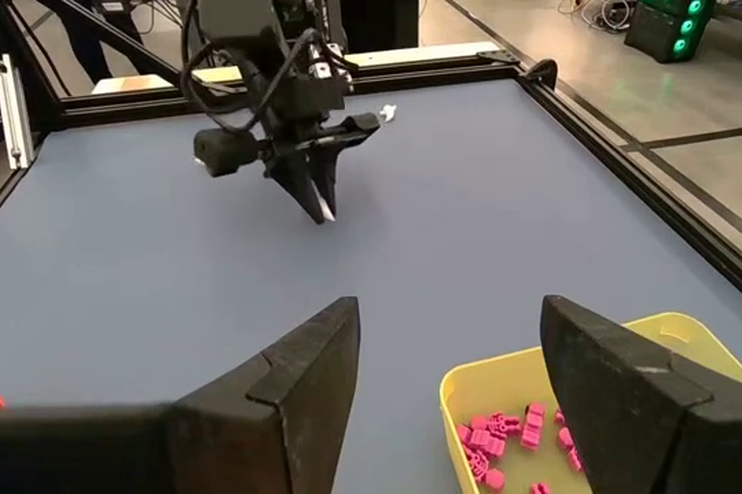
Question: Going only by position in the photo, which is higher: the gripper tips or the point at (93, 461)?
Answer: the gripper tips

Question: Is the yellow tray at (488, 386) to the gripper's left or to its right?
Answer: right

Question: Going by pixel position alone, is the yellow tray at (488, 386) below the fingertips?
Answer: yes

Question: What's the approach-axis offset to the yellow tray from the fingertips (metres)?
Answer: 0.144

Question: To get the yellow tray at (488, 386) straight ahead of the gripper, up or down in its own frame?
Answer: down

